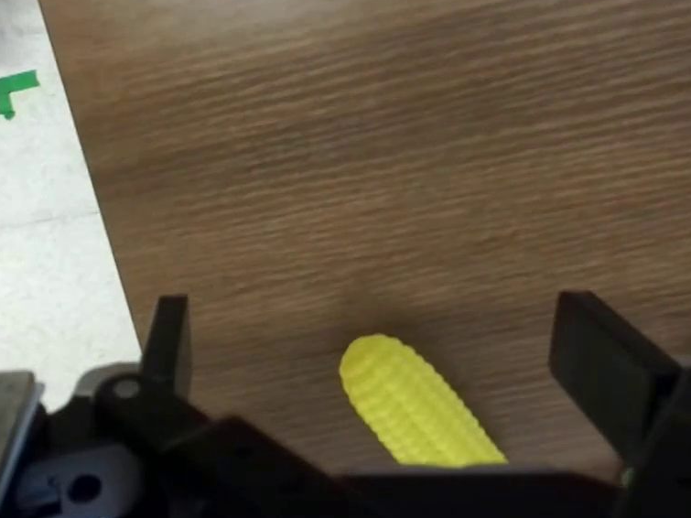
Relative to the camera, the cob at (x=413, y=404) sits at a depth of 24.1 centimeters.
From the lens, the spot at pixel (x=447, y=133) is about 24.9 centimeters away.
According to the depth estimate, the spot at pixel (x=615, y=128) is 24.9 centimeters from the camera.
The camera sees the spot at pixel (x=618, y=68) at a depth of 24.5 centimeters.
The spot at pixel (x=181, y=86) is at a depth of 24.3 centimeters.
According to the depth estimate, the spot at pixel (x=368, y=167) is 25.0 centimeters from the camera.
